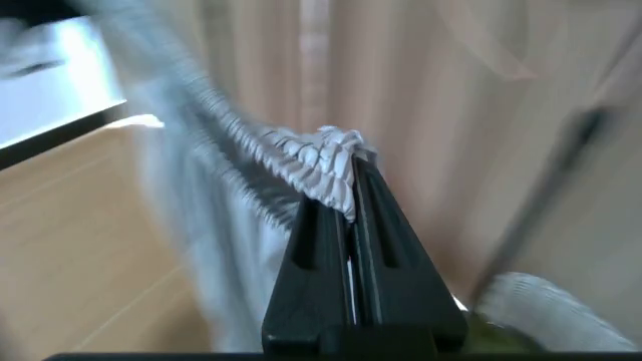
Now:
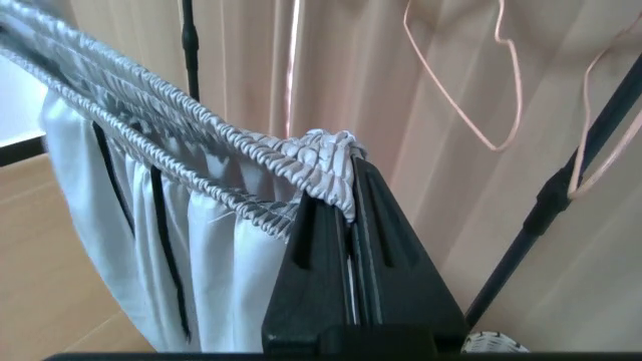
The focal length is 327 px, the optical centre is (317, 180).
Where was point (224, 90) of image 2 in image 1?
[249, 53]
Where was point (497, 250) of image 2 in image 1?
[527, 194]
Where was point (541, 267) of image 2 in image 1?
[572, 209]
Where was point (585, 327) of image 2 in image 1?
[618, 266]
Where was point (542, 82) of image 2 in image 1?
[575, 15]
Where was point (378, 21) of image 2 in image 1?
out of view
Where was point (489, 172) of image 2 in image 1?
[518, 116]
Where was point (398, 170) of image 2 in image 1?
[425, 121]
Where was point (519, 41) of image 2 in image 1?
out of view
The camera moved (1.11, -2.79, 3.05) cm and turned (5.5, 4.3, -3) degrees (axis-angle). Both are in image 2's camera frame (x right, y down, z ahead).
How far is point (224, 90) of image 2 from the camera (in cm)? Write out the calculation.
In image 1: (249, 53)
Lens distortion: small
Without the rotation = (249, 53) rotated by (-5.5, -4.3, 3) degrees = (231, 82)
Parallax in y = 82 − 90 = -8 px, too small to triangulate
Estimated depth ≈ 78.7 cm
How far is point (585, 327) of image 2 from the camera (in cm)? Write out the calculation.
In image 1: (618, 266)
Lens distortion: too large to triangulate
Estimated depth ≈ 70.3 cm
